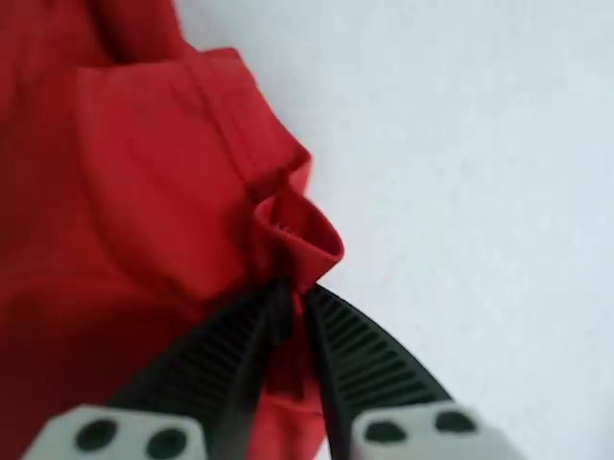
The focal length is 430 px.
* **the surface at column 196, row 352 z-depth:** 98 millimeters
* **the surface at column 227, row 395 camera range:** 85 millimeters
* **the surface at column 238, row 248 distance from viewpoint:** 143 millimeters
* **the surface at column 438, row 297 vs the surface at column 181, row 324 closest:** the surface at column 181, row 324
* **the surface at column 283, row 150 camera distance:** 145 millimeters
* **Euclidean the surface at column 238, row 248–the surface at column 227, row 395:** 64 millimeters
* **the surface at column 555, row 393 depth (from camera):** 170 millimeters
